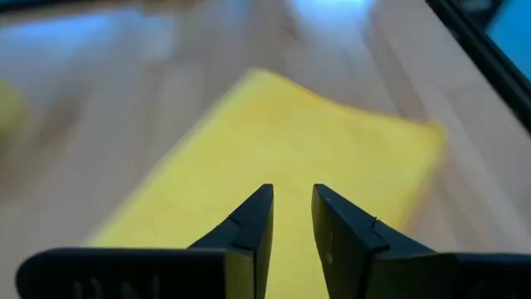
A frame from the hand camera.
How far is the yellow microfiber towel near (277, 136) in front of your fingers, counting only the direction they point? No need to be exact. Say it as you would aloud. Six inches.
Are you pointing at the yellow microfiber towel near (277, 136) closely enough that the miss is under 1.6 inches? Yes.
